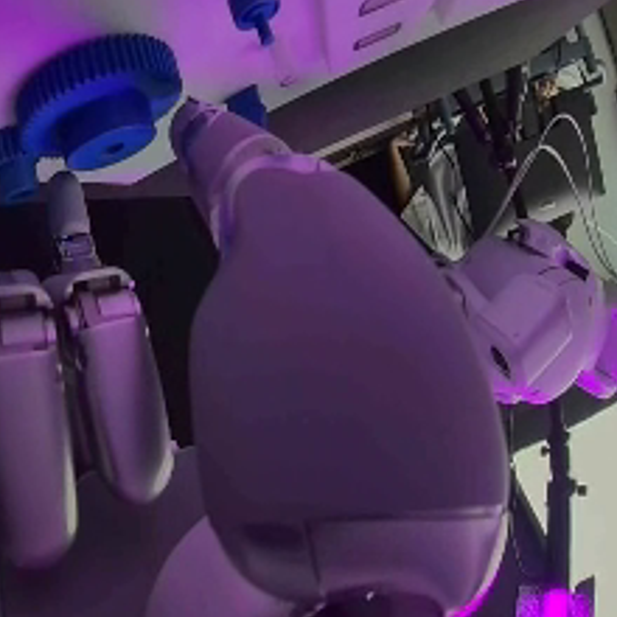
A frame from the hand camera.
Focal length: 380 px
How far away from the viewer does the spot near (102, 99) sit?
approx. 10.0 cm
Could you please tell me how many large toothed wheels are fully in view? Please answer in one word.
One
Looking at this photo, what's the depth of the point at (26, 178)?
approx. 11.0 cm
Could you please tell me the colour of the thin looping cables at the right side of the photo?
White
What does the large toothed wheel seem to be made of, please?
Plastic
